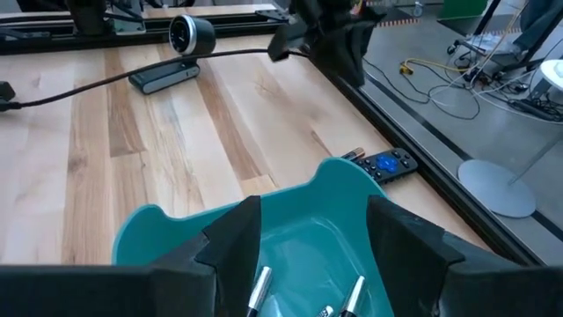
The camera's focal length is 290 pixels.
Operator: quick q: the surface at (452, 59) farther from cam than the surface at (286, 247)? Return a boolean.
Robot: true
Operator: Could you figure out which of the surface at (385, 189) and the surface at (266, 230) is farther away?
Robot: the surface at (385, 189)
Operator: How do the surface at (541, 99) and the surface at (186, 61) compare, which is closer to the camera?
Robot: the surface at (186, 61)
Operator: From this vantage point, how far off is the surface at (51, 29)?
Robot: 50.1 centimetres
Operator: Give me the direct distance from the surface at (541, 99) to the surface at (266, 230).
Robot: 314.4 centimetres
